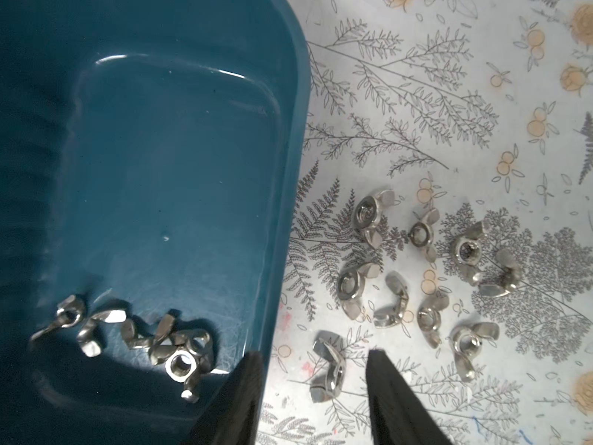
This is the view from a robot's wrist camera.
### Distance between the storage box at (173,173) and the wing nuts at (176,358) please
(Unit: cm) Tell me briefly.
About 11.2 cm apart.

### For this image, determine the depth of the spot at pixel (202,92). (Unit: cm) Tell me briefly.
About 16.9 cm from the camera.

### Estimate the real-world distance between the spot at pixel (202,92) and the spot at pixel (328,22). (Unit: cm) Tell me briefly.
About 9.7 cm apart.

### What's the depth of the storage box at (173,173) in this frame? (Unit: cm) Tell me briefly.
The storage box at (173,173) sits about 17.0 cm away.

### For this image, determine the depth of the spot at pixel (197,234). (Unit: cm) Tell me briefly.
About 17.0 cm.

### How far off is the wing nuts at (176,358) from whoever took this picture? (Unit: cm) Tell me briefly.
Depth: 16.7 cm.

